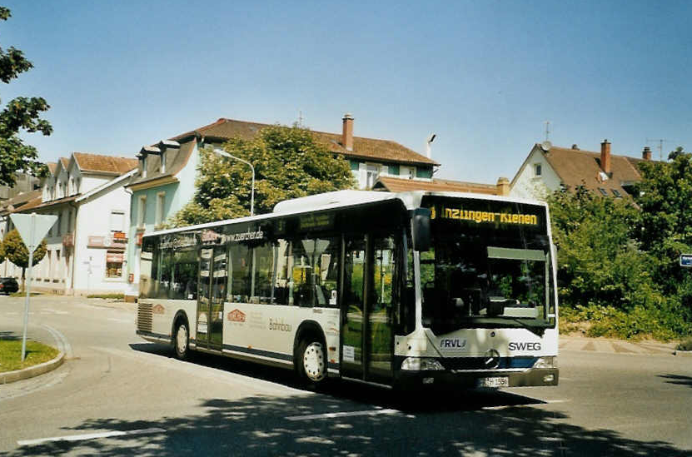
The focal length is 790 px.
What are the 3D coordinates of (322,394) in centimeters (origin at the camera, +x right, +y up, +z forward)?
(-34, -241, 1142)

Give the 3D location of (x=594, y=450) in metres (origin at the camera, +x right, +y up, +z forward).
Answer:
(2.38, -2.13, 7.56)

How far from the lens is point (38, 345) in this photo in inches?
682

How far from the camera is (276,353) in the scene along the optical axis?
13.0 metres

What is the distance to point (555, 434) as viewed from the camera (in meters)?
8.45

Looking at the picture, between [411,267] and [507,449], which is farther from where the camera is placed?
[411,267]

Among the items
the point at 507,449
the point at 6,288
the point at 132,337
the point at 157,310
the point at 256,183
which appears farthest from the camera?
the point at 6,288

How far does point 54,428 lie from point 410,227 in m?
4.75

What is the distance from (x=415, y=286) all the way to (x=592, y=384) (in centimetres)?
542

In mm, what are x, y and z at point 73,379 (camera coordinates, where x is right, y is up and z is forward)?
(-4404, -2438, 12709)

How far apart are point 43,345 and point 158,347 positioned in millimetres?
2956

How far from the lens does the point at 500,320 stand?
33.3ft

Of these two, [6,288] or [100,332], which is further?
[6,288]

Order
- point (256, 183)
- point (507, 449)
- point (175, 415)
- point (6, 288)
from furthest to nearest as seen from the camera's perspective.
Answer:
point (6, 288), point (256, 183), point (175, 415), point (507, 449)

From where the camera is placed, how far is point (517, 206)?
10.7m

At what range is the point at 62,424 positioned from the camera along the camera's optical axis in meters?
8.46

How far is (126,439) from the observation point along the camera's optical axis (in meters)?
7.60

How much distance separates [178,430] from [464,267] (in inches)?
161

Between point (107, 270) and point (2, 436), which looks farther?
point (107, 270)

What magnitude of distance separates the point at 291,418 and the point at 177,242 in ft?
29.7

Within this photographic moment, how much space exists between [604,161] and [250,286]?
55469mm

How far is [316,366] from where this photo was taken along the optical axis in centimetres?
1184

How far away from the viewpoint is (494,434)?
8370 mm
